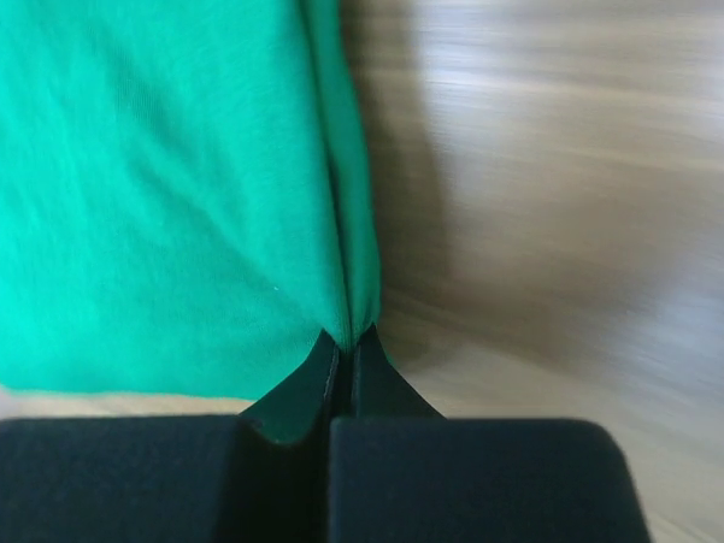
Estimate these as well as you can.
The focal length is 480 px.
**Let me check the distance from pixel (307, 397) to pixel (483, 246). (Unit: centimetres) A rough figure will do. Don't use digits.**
seven centimetres

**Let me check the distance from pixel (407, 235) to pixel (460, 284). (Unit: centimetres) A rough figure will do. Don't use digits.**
two centimetres

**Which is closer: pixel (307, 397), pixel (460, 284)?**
pixel (307, 397)

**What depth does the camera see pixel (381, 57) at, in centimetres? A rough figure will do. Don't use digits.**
thirteen centimetres

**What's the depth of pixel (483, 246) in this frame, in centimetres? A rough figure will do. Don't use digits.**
fourteen centimetres

